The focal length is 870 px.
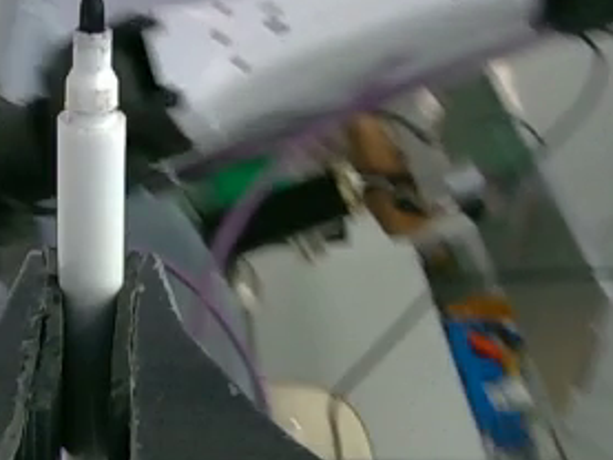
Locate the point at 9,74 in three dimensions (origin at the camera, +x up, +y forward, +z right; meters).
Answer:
(0.118, 0.628, -0.226)

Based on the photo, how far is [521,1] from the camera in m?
0.43

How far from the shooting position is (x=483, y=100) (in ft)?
3.04

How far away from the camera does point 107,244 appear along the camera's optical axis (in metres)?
0.12

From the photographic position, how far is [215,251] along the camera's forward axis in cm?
97.3

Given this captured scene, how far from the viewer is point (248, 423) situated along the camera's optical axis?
8.0cm

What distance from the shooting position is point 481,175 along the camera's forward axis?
0.92m

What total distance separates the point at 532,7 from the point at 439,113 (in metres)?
0.51

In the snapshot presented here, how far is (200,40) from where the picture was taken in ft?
1.46

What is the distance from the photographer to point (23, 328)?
4.03 inches

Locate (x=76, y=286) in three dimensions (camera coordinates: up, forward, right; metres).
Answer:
(-0.008, 0.114, -0.031)

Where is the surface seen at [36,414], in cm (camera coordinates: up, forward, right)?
(-1.8, 8.3, -2.6)

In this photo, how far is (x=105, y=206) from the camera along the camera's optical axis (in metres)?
0.11

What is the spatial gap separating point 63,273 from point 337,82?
0.35 metres
